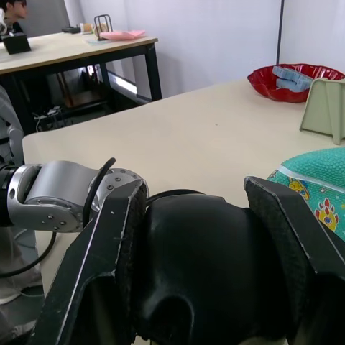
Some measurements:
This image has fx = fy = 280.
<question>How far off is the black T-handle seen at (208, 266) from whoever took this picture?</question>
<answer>0.066 metres</answer>
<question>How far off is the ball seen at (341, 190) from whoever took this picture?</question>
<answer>0.223 metres</answer>
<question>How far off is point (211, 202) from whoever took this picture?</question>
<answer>0.084 metres</answer>
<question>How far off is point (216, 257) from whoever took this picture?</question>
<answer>0.068 metres</answer>
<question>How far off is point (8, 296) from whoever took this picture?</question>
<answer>1.042 metres</answer>
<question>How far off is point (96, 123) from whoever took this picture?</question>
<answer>0.727 metres</answer>
